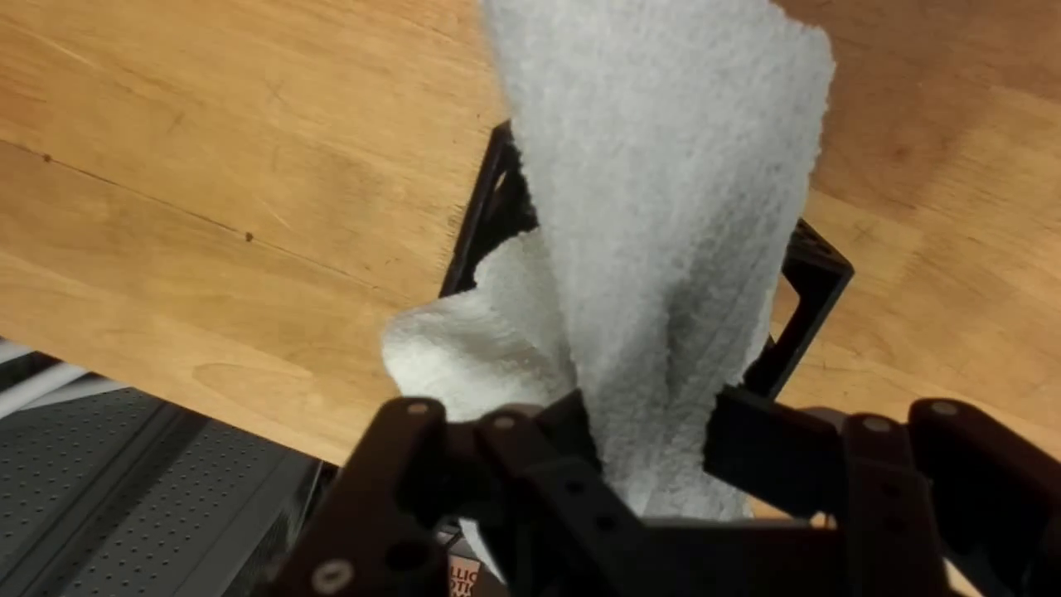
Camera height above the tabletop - 34 cm
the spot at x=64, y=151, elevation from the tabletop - 0 cm
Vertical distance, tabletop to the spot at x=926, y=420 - 23 cm
